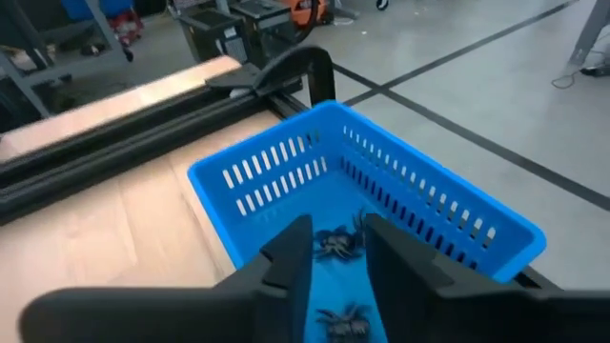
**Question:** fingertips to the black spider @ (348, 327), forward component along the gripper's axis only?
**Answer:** 3 centimetres

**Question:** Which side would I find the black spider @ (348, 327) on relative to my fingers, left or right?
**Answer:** right

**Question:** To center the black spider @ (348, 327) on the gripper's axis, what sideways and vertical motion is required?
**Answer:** right: 1 centimetre and down: 8 centimetres

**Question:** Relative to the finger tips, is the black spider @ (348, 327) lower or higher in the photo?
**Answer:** lower

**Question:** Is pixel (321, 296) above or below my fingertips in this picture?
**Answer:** below

